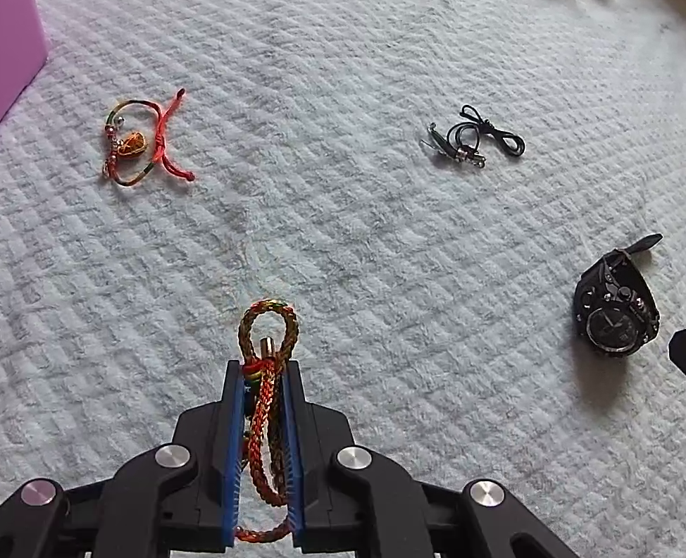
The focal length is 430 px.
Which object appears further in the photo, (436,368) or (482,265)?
(482,265)

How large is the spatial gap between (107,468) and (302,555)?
106mm

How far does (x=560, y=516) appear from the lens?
0.692 feet

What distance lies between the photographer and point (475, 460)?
21.6cm

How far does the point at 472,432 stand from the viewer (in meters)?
0.222

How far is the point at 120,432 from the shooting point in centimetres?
18.4

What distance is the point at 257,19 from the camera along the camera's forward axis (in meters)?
0.312

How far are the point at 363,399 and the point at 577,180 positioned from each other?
25.2 cm

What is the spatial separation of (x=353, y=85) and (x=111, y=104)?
178 millimetres

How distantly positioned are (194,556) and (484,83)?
0.394 m

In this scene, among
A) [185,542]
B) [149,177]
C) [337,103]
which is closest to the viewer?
[185,542]

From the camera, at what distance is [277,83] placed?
0.283 meters

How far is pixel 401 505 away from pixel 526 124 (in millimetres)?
342

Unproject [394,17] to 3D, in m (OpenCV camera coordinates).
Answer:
(0.058, -0.241, 0.351)

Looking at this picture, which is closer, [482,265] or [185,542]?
[185,542]

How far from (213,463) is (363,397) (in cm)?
15.1

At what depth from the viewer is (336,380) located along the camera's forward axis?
218 millimetres

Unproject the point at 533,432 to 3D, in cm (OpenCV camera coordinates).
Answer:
(11.5, 8.9, 22.7)

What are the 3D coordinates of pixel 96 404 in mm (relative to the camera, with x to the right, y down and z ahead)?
(-122, 66, 187)

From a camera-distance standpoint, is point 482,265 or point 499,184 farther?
point 499,184

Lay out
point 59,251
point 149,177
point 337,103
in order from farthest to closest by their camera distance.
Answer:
1. point 337,103
2. point 149,177
3. point 59,251

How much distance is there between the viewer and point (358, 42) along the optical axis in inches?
12.66

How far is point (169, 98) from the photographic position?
268 millimetres
